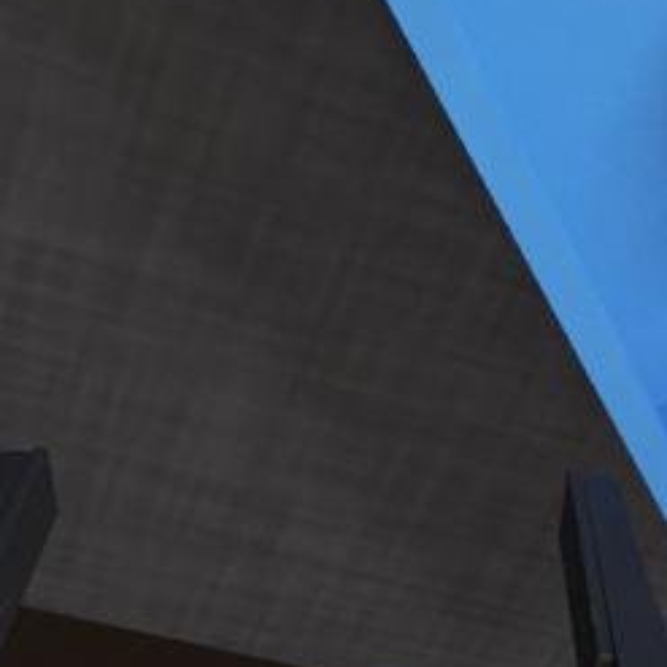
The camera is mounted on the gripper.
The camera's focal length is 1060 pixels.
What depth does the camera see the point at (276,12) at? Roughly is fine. 18 centimeters
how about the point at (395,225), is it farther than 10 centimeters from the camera yes
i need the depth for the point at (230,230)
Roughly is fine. 20 centimeters
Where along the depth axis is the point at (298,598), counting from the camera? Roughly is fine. 25 centimeters
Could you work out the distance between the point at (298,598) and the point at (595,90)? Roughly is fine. 14 centimeters
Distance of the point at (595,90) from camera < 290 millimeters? yes
